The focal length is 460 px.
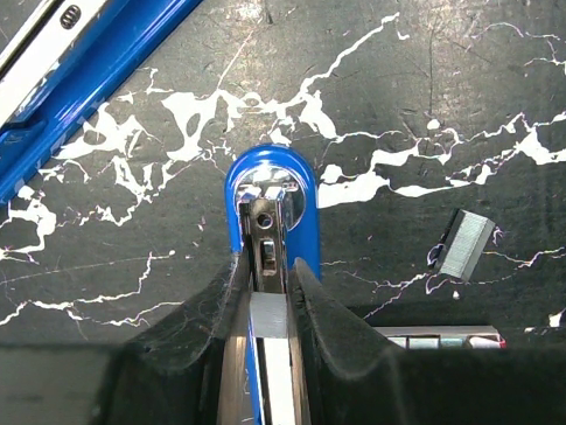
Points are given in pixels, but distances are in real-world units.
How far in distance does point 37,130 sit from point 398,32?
0.14 meters

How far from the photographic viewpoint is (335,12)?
170 millimetres

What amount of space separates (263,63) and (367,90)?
41 millimetres

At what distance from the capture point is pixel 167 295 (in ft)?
0.67

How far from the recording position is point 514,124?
175 mm

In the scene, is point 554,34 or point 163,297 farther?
point 163,297

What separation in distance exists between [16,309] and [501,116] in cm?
22.7

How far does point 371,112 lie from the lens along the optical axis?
178mm

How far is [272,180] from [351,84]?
49 mm

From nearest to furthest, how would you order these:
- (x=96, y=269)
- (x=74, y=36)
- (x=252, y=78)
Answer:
(x=74, y=36)
(x=252, y=78)
(x=96, y=269)

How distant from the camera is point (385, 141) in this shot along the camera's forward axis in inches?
7.11

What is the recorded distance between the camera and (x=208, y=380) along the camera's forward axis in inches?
2.26

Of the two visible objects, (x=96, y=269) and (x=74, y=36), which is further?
(x=96, y=269)

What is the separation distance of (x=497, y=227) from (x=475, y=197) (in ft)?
0.05

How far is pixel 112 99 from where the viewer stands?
0.605 ft

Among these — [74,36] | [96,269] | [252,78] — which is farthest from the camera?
[96,269]

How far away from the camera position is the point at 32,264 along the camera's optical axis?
0.674 feet

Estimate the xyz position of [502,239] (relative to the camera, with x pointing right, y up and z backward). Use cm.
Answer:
(8.9, -1.1, -18.7)

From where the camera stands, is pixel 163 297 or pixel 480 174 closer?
pixel 480 174

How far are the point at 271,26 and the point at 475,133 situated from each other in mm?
88

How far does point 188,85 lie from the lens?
181mm

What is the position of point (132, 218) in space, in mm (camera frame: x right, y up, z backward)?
(-65, -3, -196)

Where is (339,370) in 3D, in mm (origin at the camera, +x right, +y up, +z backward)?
(5, -14, -41)
